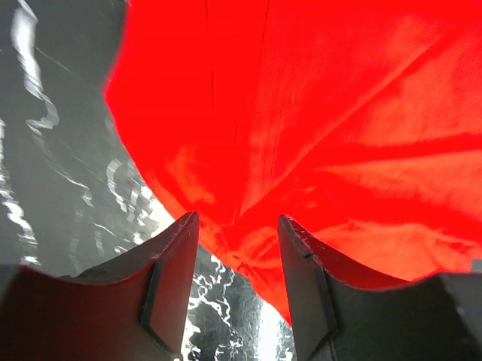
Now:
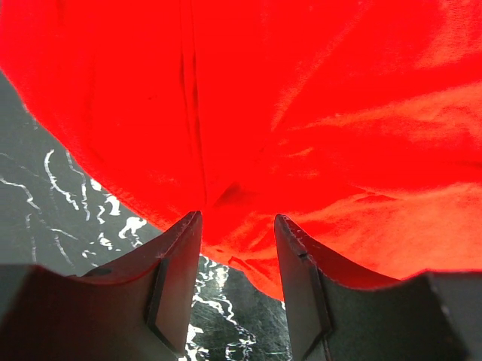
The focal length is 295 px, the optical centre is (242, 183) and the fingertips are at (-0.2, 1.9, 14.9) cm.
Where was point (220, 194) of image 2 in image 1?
[243, 212]
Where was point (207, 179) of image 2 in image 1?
[237, 199]
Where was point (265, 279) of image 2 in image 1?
[264, 285]
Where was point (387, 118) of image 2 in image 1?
[366, 173]
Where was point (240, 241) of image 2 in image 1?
[253, 250]
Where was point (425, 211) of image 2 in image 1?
[386, 243]
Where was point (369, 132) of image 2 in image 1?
[354, 181]
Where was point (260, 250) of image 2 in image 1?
[265, 260]
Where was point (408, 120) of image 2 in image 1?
[380, 176]
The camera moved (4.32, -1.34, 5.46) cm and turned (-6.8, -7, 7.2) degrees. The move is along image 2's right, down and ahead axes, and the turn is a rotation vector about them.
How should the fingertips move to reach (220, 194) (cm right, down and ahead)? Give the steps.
Same point in image 1: (243, 212)
Lens distortion: small
With the camera's turn undone = (243, 212) rotated by (6.8, 7, -7.2) degrees = (281, 174)
Parallax in x = 281 - 220 = 61 px
Pixels from centre = 281 - 242 = 39 px
Depth = (focal length * move right - pixels from centre * move ahead) / parallax = (295 * 4.32 - 39 * 5.46) / 61 = (1274.4 - 212.94) / 61 = 1061.46 / 61 = 17.4 cm
Right of the camera = (x - centre x) * depth / focal length = (220 - 242) * 17.4 / 295 = -1.3 cm
Down from the camera = (y - centre y) * depth / focal length = (194 - 183) * 17.4 / 295 = 0.6 cm
From the fingertips = (right, down, depth) - fingertips = (-1.3, 0.6, 17.4) - (-0.2, 1.9, 14.9) = (-1.1, -1.3, 2.5) cm
Between the fingers? no
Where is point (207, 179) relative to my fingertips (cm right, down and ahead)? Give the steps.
Same point in image 1: (237, 199)
Lens distortion: small
With the camera's turn undone = (237, 199) rotated by (6.8, 7, -7.2) degrees = (273, 162)
Parallax in x = 273 - 207 = 66 px
Pixels from centre = 273 - 242 = 31 px
Depth = (focal length * move right - pixels from centre * move ahead) / parallax = (295 * 4.32 - 31 * 5.46) / 66 = (1274.4 - 169.26) / 66 = 1105.14 / 66 = 16.7 cm
Right of the camera = (x - centre x) * depth / focal length = (207 - 242) * 16.7 / 295 = -2.0 cm
Down from the camera = (y - centre y) * depth / focal length = (179 - 183) * 16.7 / 295 = -0.2 cm
From the fingertips = (right, down, depth) - fingertips = (-2.0, -0.2, 16.7) - (-0.2, 1.9, 14.9) = (-1.8, -2.1, 1.8) cm
Between the fingers? no
